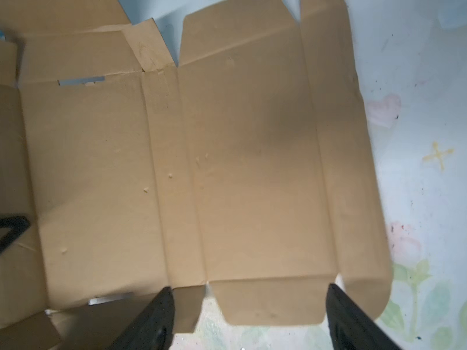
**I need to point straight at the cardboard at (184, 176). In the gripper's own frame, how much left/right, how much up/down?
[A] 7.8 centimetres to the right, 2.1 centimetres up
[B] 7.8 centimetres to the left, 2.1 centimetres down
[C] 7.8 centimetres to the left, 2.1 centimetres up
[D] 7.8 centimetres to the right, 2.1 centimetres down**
[B] 7.8 centimetres to the left, 2.1 centimetres down

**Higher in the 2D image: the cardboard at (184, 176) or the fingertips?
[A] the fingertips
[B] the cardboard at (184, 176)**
[B] the cardboard at (184, 176)

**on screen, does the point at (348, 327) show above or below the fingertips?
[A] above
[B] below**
[B] below

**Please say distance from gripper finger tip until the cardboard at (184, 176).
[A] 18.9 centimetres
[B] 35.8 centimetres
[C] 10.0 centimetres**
[A] 18.9 centimetres

